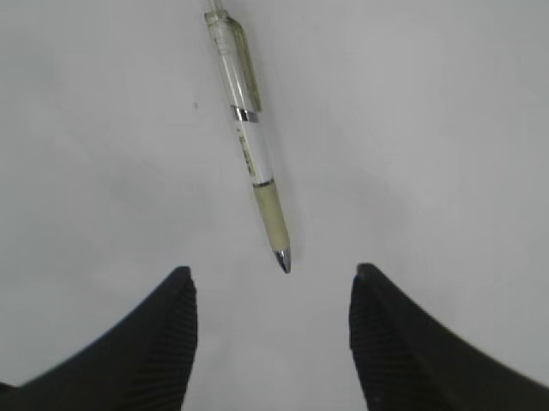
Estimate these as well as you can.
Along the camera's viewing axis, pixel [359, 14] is 21.0 cm out.
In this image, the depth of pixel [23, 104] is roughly 20.5 cm.
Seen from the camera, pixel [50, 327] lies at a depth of 23.7 cm.
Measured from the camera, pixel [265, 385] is 26.2 cm away.
